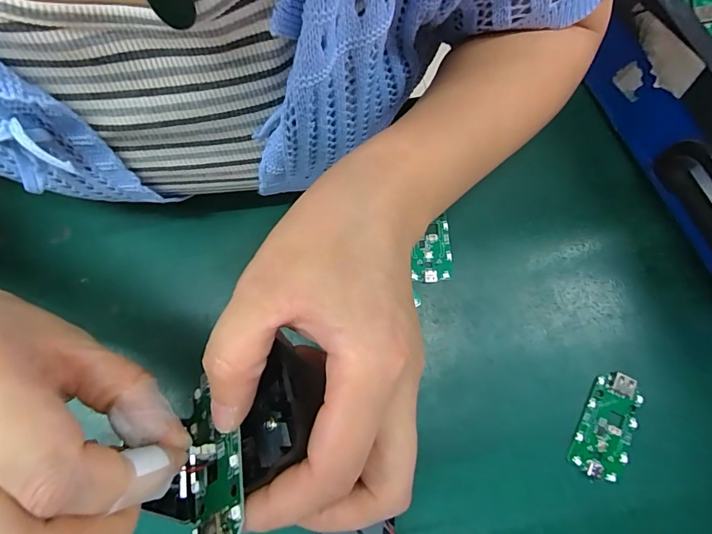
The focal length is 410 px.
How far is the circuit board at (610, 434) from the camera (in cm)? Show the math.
Opposite edges: (624, 374), (591, 478)
Actual size ≈ 6.8 cm
Size in the image = √((624 - 591)² + (478 - 374)²) = 109 px
Distance from the camera = focal length · actual size / size in the image = 410 · 6.8 / 109 = 25.6 cm
